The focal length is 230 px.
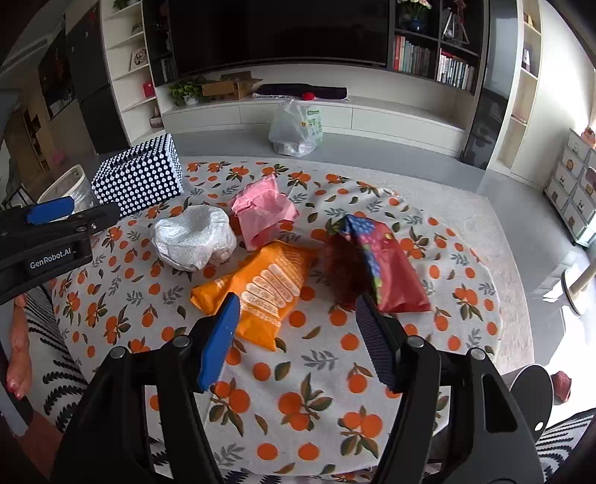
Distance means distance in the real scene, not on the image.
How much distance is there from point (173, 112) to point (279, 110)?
121.6 cm

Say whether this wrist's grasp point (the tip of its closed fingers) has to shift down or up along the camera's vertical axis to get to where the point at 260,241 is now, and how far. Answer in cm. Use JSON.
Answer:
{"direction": "up", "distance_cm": 3.4}

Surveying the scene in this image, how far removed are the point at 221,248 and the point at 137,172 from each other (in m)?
0.26

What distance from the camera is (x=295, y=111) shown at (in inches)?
47.58

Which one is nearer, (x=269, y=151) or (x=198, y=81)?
(x=269, y=151)

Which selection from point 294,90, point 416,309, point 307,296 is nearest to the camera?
point 416,309

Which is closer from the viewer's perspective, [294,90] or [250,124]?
[294,90]

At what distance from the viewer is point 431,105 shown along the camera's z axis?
1424mm

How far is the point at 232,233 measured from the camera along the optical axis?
0.31 metres

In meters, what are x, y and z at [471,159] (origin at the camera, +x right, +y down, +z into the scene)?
(1.325, -0.612, 1.298)

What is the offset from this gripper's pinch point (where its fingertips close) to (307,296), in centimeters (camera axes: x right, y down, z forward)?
(1.1, 3.3, 14.4)

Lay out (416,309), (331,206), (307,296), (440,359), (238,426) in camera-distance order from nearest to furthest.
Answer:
(440,359), (238,426), (416,309), (307,296), (331,206)

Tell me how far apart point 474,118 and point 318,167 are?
1217 mm

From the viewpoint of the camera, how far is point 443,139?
1.34 m

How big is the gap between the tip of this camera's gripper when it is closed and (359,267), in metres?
0.12

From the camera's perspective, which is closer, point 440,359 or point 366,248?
point 440,359

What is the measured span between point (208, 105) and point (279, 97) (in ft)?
2.05

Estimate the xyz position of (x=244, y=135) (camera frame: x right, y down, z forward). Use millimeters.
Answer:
(-405, -793, 1596)

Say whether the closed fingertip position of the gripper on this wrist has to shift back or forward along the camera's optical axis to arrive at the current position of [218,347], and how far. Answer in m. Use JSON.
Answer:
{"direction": "back", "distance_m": 0.049}

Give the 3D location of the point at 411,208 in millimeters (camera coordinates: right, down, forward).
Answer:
(207, -56, 377)

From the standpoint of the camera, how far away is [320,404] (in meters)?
0.19

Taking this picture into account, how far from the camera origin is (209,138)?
1642 millimetres

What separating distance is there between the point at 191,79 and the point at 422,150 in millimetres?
2046

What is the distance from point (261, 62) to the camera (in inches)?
50.07

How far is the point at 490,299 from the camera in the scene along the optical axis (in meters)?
0.24

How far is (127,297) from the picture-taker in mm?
269

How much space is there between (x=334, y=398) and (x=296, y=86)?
1.96 m
